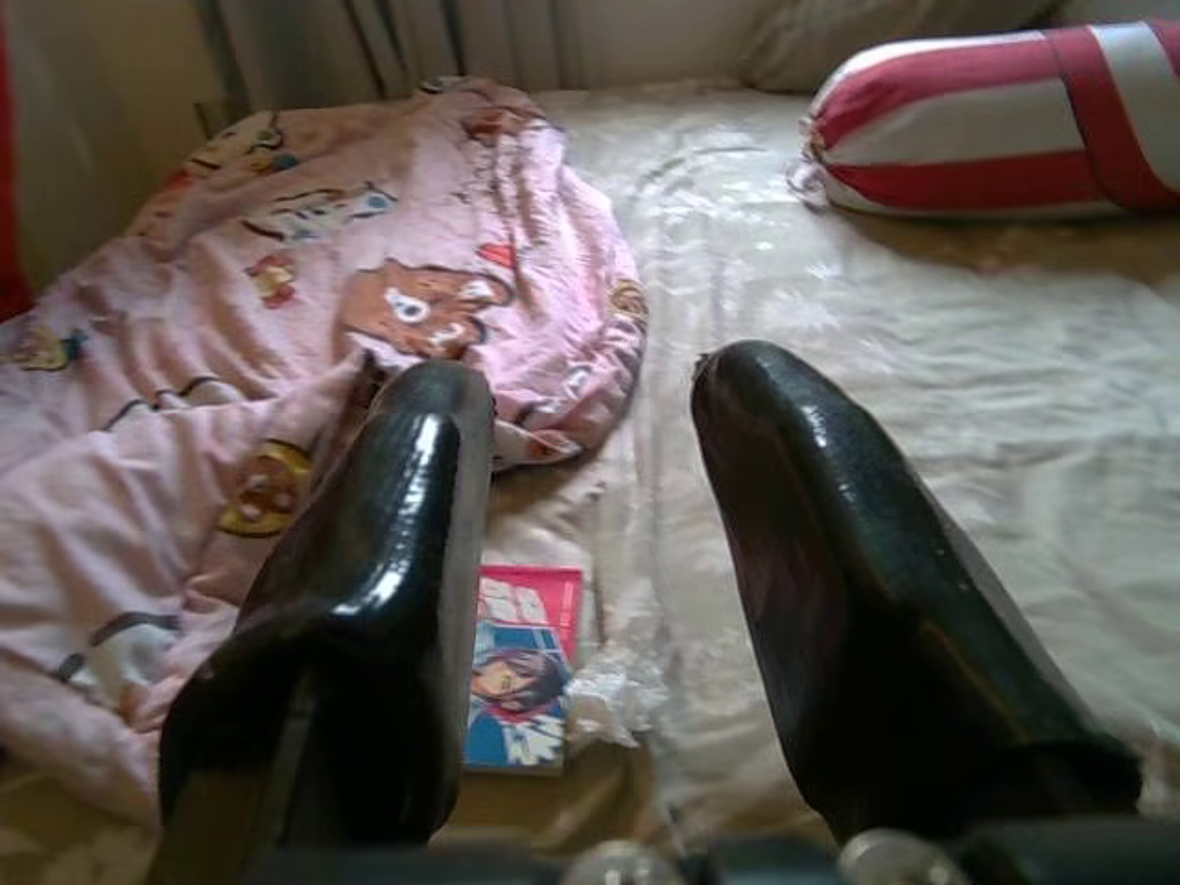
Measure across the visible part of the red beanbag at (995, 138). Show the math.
Real size ≈ 20.6 cm
Opposite edges: (988, 38), (1002, 215)
Size in pixels = √((1002 − 988)² + (215 − 38)²) = 178 px
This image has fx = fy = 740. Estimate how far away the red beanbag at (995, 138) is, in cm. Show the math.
Depth = focal length × real size ÷ size in pixels = 740 × 20.6 ÷ 178 = 85.6 cm
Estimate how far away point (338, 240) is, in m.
0.952
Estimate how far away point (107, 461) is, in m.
0.500
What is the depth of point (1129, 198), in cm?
87.5
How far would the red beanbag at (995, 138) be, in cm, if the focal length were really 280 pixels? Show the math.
Depth = focal length × real size ÷ size in pixels = 280 × 20.6 ÷ 178 = 32.4 cm
